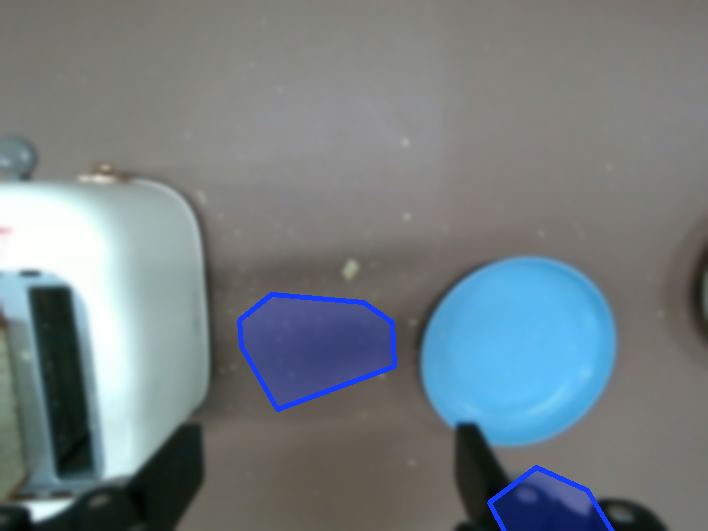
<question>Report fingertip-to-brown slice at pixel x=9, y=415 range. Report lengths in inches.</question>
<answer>8.9 inches</answer>
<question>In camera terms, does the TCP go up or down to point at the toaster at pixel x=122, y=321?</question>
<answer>up</answer>
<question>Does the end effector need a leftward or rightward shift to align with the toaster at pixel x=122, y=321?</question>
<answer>left</answer>
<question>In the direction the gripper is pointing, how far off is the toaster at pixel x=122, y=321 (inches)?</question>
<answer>3.9 inches</answer>
